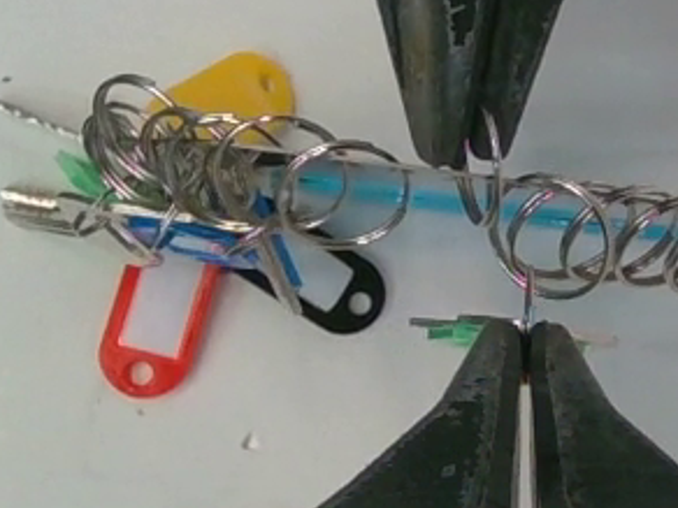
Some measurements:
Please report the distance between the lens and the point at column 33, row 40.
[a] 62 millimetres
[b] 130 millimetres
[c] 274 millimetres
c
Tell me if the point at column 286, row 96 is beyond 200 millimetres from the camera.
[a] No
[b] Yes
b
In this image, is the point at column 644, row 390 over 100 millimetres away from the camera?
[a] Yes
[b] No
a
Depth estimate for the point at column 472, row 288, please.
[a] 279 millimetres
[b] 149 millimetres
a
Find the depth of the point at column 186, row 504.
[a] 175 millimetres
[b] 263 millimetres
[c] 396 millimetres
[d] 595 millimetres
b
